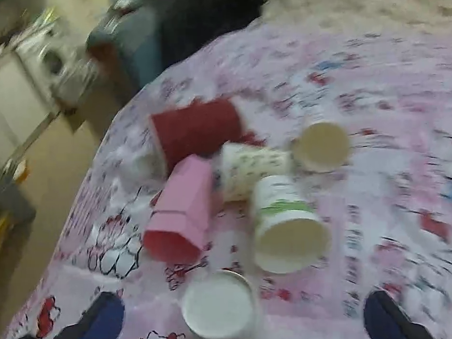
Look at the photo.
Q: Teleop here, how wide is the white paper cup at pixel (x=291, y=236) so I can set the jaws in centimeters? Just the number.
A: 5.8
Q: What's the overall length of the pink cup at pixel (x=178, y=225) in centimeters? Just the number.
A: 12.9
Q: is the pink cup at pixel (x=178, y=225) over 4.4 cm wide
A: yep
